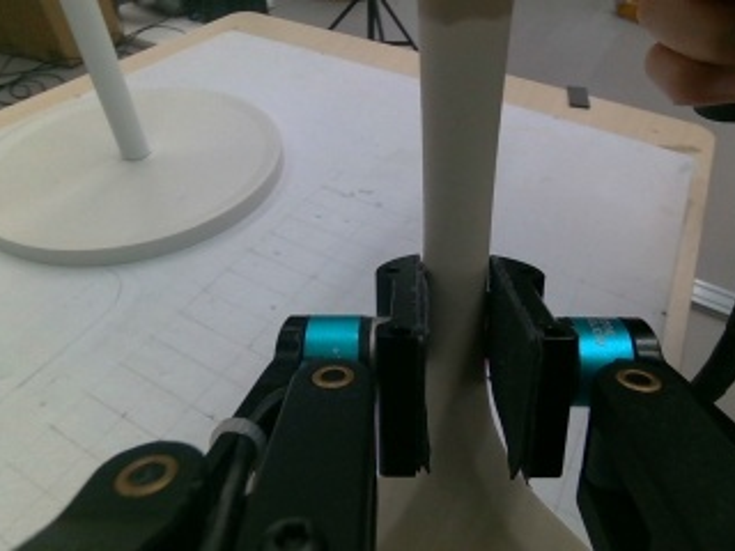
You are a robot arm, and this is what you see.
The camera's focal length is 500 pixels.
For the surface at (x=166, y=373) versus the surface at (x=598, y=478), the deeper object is the surface at (x=166, y=373).
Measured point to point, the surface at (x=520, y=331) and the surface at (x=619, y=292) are 24.6 cm apart.
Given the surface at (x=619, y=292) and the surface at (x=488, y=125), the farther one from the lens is the surface at (x=619, y=292).
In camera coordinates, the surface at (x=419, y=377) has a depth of 7.7 cm.
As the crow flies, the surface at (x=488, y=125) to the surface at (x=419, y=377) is 4.5 cm.
